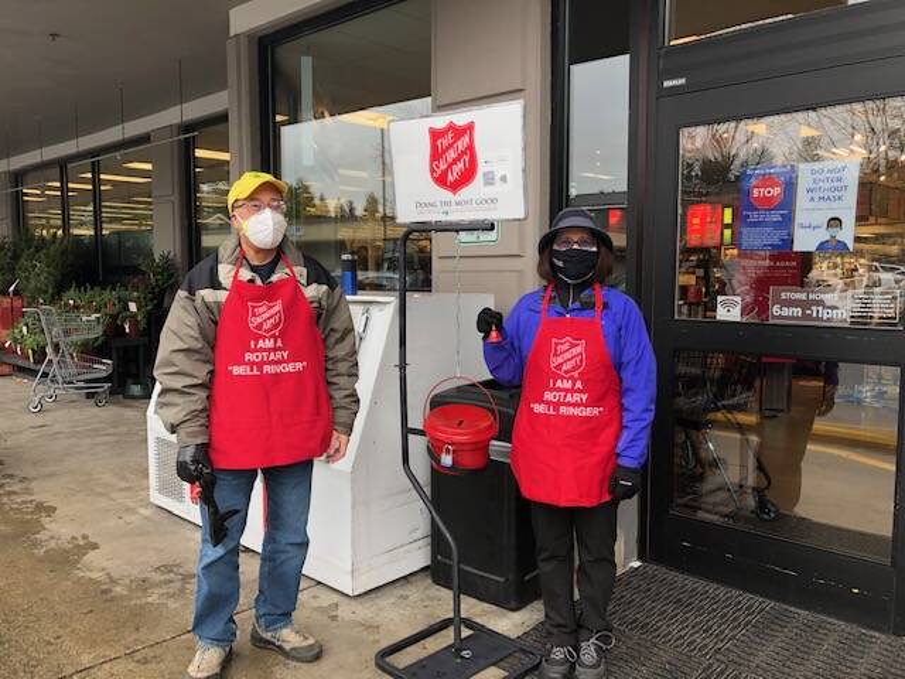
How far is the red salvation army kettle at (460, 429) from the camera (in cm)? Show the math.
Edges: (459, 376), (459, 471)
Real span ≈ 34.4 cm
Span in pixels = 471 − 376 = 95 px
Focal length ≈ 740 px
Depth = focal length × real span ÷ span in pixels = 740 × 34.4 ÷ 95 = 268.0 cm
